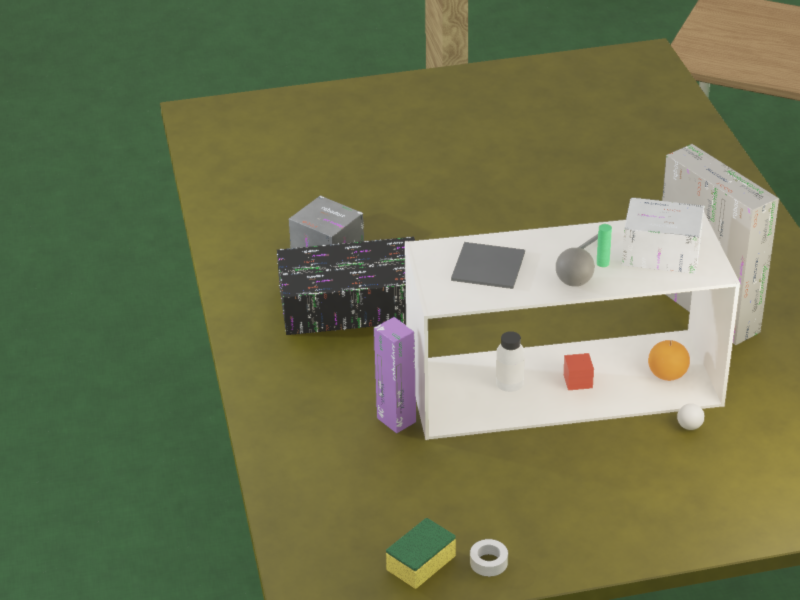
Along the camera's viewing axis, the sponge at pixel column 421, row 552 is 2.36 metres out.
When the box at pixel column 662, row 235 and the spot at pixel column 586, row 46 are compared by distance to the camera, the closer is the box at pixel column 662, row 235.
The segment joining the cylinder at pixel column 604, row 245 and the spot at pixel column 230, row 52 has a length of 2.89 metres.
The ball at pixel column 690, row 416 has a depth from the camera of 2.58 metres.
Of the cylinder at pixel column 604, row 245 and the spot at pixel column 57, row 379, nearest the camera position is the cylinder at pixel column 604, row 245.
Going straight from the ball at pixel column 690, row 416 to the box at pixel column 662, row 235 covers 0.29 metres.
